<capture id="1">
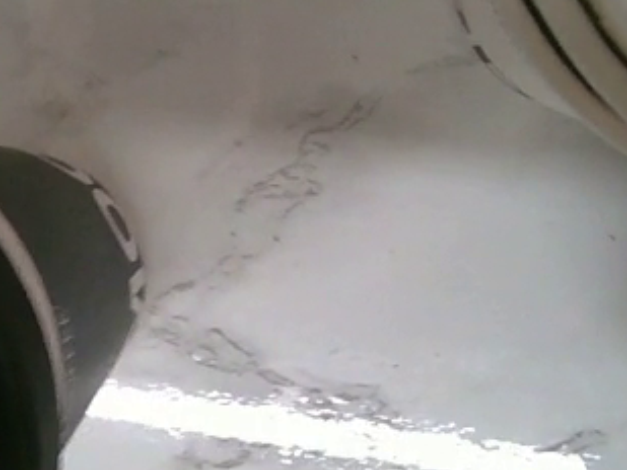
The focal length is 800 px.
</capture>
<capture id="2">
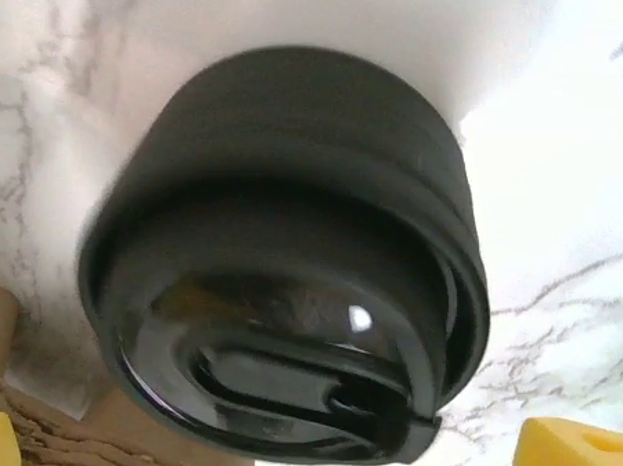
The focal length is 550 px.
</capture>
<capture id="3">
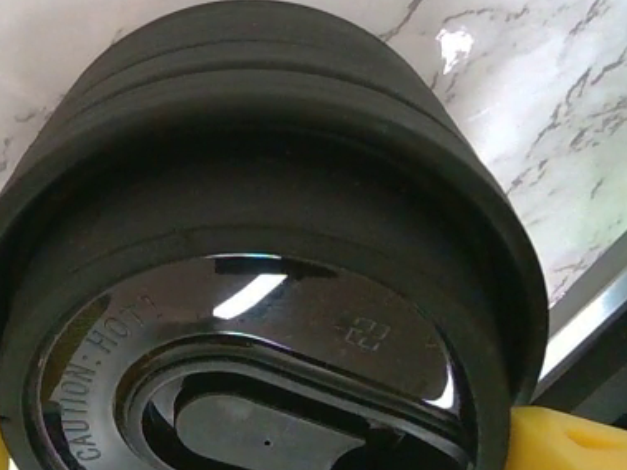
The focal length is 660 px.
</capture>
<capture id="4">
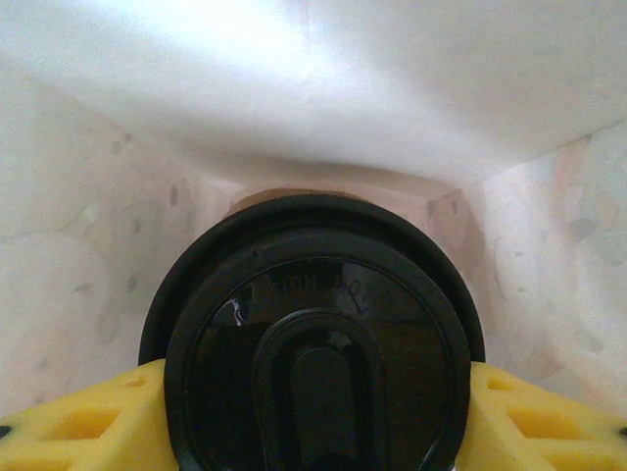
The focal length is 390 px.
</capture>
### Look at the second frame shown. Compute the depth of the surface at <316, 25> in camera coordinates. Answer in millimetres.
124 mm.

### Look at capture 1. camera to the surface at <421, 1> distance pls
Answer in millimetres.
It's 200 mm away.

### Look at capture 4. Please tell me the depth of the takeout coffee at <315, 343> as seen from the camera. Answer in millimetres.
About 76 mm from the camera.

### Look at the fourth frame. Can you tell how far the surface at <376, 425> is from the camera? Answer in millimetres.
75 mm.

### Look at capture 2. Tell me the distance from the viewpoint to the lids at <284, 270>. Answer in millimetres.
Maybe 90 mm.

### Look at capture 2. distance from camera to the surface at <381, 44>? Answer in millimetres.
Looks like 125 mm.

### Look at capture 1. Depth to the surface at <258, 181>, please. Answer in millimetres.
It's roughly 208 mm from the lens.

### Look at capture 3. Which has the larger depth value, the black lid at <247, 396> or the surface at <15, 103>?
the surface at <15, 103>

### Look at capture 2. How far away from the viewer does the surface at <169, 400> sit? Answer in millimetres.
It's about 118 mm away.

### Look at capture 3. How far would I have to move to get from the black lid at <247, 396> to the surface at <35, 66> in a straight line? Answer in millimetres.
77 mm

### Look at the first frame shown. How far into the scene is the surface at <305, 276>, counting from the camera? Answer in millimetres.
Roughly 211 mm from the viewpoint.

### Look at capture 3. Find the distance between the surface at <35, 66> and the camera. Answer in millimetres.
Close to 120 mm.

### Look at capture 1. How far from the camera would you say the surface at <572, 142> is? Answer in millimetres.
Approximately 204 mm.

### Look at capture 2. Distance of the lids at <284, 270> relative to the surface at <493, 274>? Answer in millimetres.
It comes to 93 mm.

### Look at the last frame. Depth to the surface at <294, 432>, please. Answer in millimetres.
Close to 75 mm.

